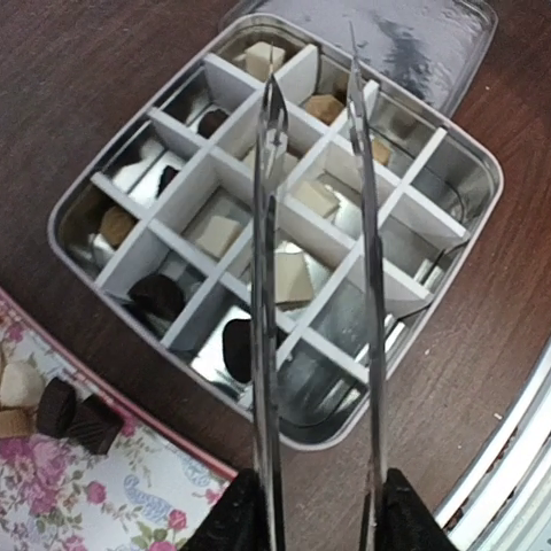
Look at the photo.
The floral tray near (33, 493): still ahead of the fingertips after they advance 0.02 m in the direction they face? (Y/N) Y
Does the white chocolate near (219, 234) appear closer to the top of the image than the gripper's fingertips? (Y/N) Y
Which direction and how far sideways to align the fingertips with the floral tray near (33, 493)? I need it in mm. left: 187
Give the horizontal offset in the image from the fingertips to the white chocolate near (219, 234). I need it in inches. left: 2.0
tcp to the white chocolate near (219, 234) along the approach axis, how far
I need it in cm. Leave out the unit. 11.7
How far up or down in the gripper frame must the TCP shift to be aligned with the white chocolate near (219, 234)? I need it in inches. up: 1.3
